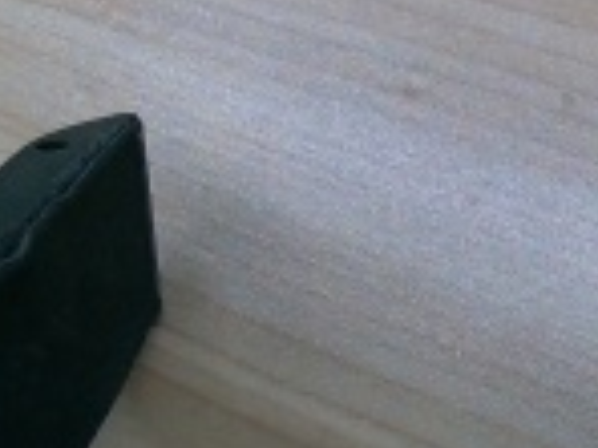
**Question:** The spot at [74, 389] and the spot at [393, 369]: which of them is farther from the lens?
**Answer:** the spot at [393, 369]

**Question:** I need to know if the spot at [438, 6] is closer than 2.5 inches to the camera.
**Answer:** no

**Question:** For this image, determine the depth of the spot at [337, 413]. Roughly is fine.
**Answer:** 4 inches

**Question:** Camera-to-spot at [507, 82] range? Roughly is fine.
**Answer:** 4 inches

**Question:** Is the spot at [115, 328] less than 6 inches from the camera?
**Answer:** yes

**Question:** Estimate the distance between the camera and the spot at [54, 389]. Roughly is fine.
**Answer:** 3 inches

